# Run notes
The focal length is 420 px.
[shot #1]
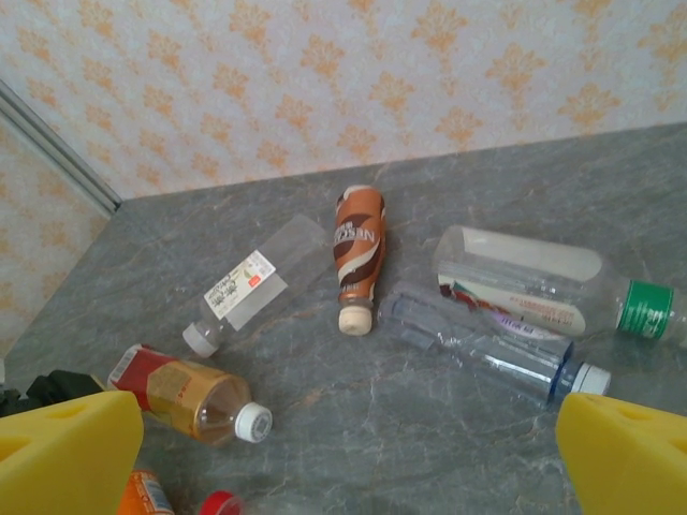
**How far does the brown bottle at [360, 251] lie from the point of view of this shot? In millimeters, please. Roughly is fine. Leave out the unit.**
431

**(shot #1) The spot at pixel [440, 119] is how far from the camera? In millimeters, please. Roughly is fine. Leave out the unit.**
528

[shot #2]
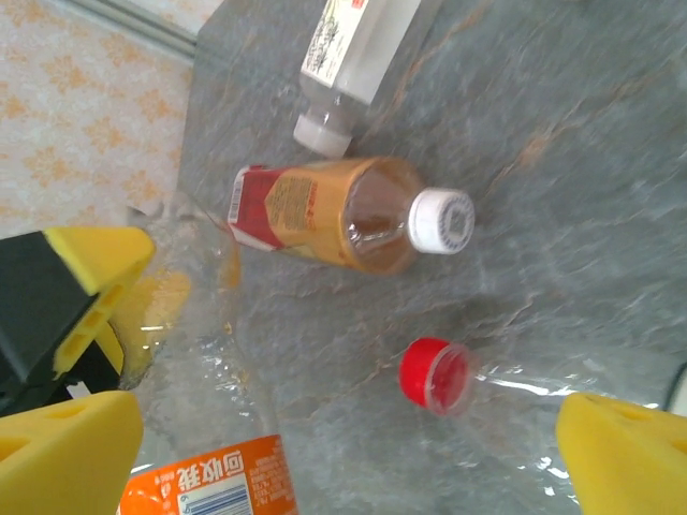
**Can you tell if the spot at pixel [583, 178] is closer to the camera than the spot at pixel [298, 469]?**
Yes

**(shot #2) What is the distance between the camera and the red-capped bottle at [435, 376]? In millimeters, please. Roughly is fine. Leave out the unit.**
179

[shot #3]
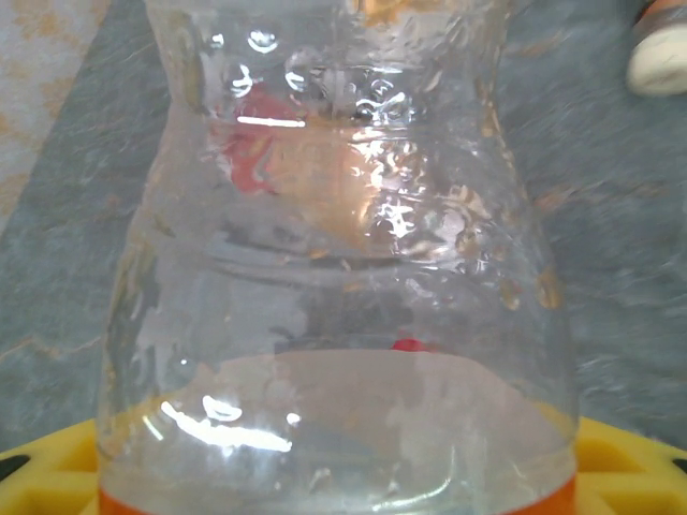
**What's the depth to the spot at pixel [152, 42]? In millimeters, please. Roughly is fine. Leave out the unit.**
439

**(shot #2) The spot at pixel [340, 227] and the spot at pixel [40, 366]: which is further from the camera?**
spot at pixel [340, 227]

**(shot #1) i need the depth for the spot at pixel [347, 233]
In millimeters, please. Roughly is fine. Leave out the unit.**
442

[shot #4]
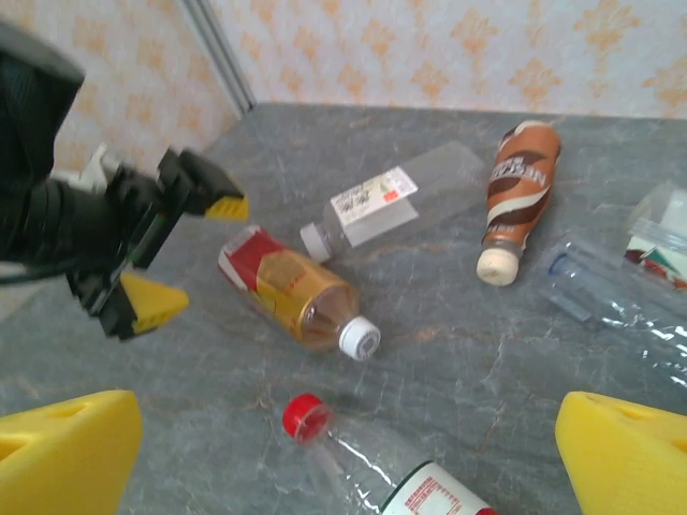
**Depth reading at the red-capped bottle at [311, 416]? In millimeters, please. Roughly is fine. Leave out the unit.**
286

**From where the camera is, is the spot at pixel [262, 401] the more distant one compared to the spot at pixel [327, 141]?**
No

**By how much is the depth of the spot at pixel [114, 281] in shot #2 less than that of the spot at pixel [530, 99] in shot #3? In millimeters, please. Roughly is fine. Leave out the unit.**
75

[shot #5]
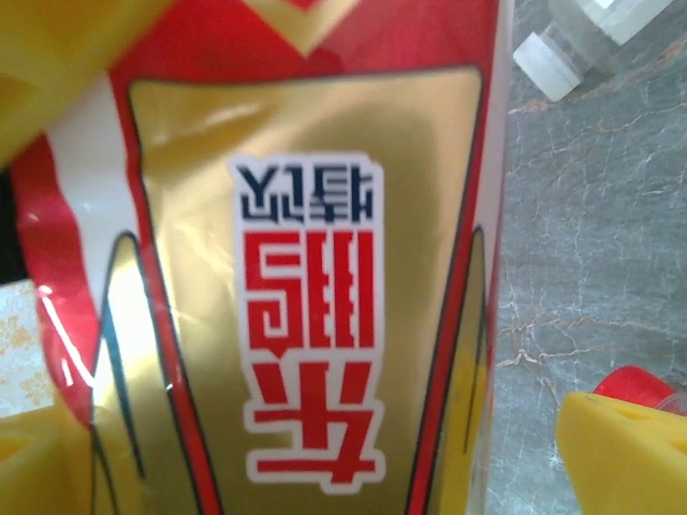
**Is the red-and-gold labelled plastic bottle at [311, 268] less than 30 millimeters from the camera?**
No

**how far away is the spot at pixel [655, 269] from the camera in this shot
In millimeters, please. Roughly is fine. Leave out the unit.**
194

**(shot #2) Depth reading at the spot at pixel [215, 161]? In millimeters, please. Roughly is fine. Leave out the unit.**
524

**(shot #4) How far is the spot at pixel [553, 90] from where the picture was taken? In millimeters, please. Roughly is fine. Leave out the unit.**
498

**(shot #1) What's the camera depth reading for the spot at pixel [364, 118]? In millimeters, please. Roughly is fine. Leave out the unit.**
556

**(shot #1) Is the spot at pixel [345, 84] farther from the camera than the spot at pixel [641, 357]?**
Yes

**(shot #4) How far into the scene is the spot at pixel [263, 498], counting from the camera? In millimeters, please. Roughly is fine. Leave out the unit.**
300

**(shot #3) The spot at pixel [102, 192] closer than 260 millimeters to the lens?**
No

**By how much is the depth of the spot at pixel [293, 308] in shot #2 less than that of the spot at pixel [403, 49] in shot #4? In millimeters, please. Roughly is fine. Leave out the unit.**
236

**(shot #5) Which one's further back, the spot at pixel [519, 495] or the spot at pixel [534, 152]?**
spot at pixel [534, 152]

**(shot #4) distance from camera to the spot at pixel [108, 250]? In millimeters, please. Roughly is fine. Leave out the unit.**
270

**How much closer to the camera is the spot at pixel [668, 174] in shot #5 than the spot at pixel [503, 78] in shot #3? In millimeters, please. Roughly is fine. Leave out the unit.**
54

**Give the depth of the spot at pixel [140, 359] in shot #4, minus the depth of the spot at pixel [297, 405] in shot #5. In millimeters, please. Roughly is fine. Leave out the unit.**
373

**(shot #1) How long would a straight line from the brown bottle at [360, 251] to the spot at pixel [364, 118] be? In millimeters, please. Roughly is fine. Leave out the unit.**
218

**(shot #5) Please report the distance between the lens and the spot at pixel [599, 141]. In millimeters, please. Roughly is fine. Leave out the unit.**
234

